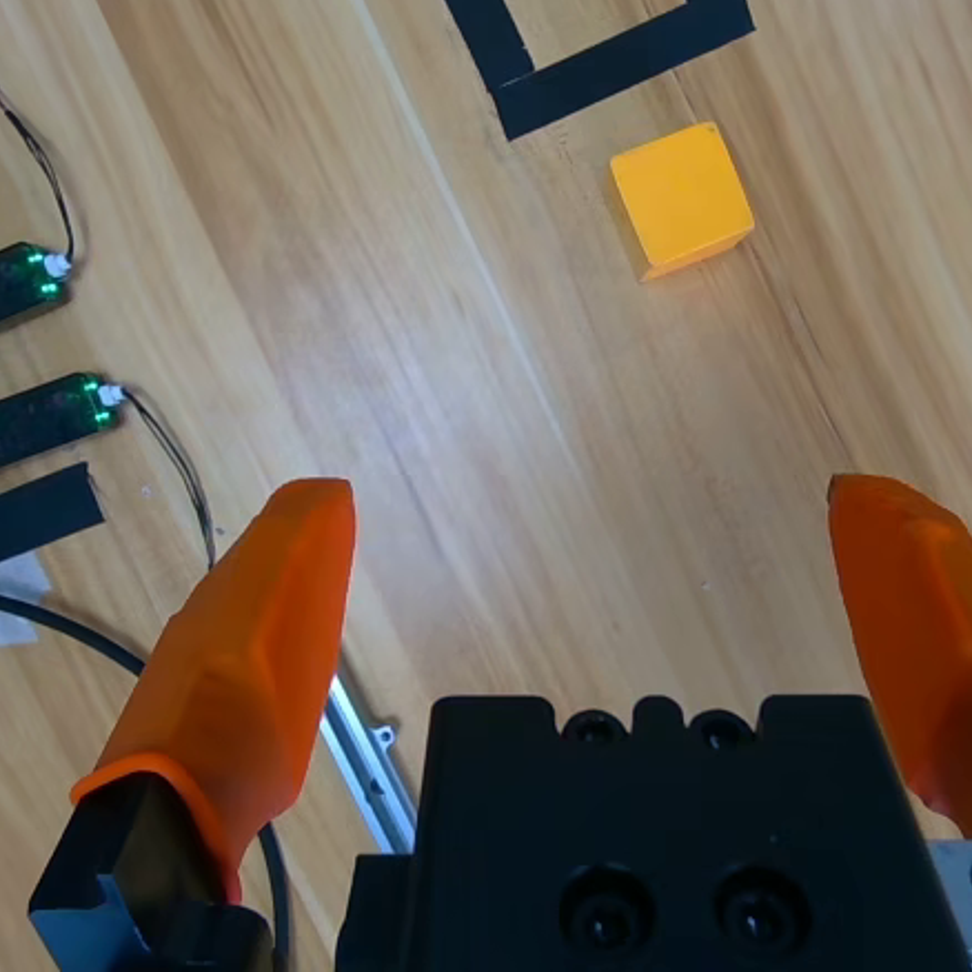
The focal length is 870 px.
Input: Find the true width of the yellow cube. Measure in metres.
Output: roughly 0.038 m
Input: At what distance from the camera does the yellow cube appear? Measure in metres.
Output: Depth: 0.289 m.
